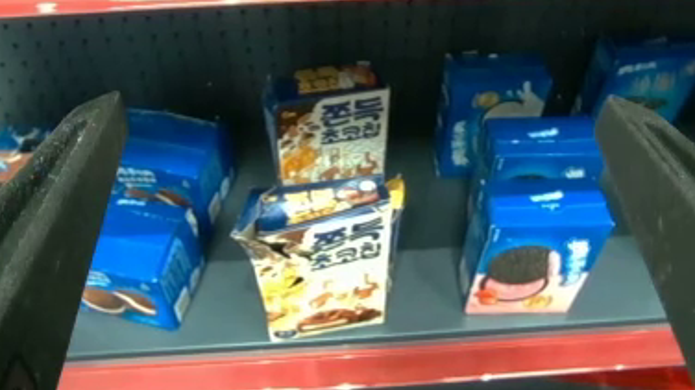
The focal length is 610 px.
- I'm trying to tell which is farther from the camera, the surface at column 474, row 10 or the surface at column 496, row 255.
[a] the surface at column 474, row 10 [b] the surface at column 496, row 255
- [a] the surface at column 474, row 10
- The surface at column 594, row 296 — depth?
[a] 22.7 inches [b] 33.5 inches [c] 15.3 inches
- [a] 22.7 inches
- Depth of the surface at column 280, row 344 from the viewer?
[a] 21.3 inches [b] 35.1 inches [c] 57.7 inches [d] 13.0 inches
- [a] 21.3 inches
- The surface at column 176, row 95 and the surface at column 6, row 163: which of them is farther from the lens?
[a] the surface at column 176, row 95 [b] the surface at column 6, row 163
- [a] the surface at column 176, row 95
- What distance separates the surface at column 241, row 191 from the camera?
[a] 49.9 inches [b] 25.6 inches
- [b] 25.6 inches
